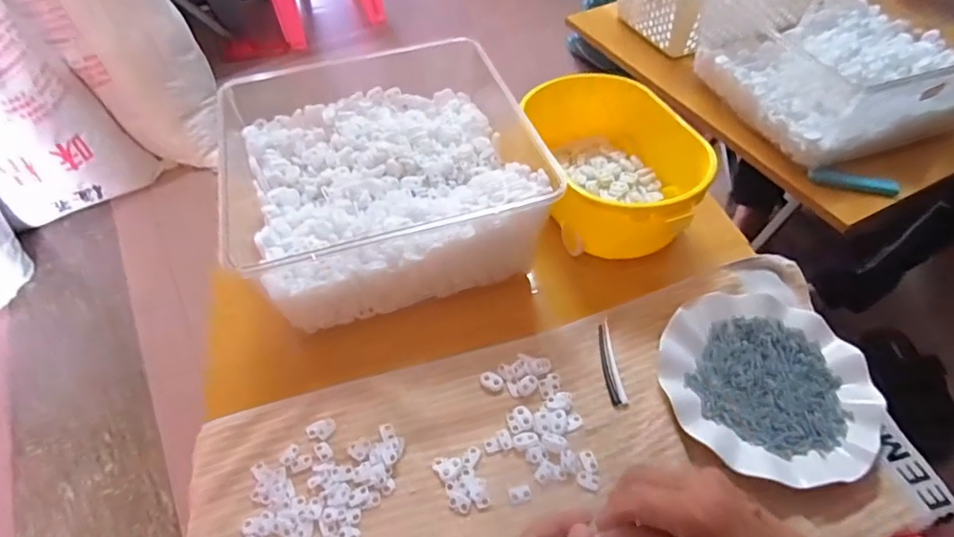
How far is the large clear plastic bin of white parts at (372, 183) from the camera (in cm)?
58.3
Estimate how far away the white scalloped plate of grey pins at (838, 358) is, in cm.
48.9
